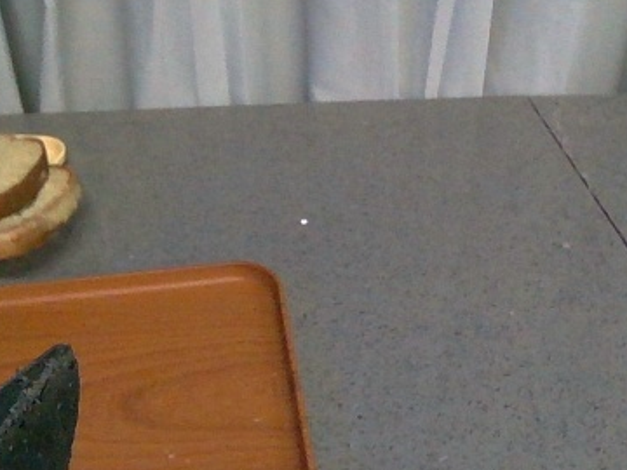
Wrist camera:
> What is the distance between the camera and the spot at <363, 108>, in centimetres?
71.2 cm.
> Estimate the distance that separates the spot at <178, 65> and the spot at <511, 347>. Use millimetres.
Close to 434 mm.
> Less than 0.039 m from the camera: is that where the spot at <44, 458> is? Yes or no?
No
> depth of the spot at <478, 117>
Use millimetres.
Close to 693 mm.
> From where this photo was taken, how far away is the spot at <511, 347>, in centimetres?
It's roughly 43.5 cm from the lens.
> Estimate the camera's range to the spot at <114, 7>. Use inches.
26.1 in from the camera.
